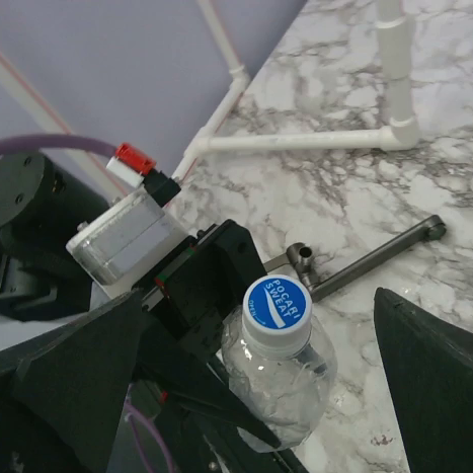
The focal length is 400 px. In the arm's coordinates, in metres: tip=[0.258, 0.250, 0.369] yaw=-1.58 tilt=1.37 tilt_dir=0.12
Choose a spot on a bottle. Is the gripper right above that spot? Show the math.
Bottle: at (280, 360)
Going straight down, the gripper lands at: (286, 311)
Gap right in the picture ≈ -0.016 m
Gap up in the picture ≈ -0.015 m
Picture right, in the arm's axes = (cos(yaw), sin(yaw)) = (cos(-1.58), sin(-1.58)) = (-0.009, -1.000)
Picture up, in the arm's axes = (-sin(yaw), cos(yaw)) = (1.000, -0.009)
Move = gap right × picture right + gap up × picture up = -0.016 × (-0.009, -1.000) + (-0.015) × (1.000, -0.009) = (-0.015, 0.016) m
Goal = tip + move = (0.258, 0.250) + (-0.015, 0.016) = (0.243, 0.266) m
Distance to move = √((-0.015)² + 0.016²) = 0.022 m
Lined up (within 0.02 m)? 0.022 ≥ 0.02, so no
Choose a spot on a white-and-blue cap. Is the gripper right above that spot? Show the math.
White-and-blue cap: at (277, 304)
Going straight down, the gripper lands at: (286, 311)
Gap right in the picture ≈ -0.003 m
Gap up in the picture ≈ 0.003 m
Picture right, in the arm's axes = (cos(yaw), sin(yaw)) = (cos(-1.58), sin(-1.58)) = (-0.009, -1.000)
Picture up, in the arm's axes = (-sin(yaw), cos(yaw)) = (1.000, -0.009)
Move = gap right × picture right + gap up × picture up = -0.003 × (-0.009, -1.000) + 0.003 × (1.000, -0.009) = (0.003, 0.003) m
Goal = tip + move = (0.258, 0.250) + (0.003, 0.003) = (0.261, 0.253) m
Distance to move = √(0.003² + 0.003²) = 0.004 m
Lined up (within 0.02 m)? 0.004 < 0.02, so yes
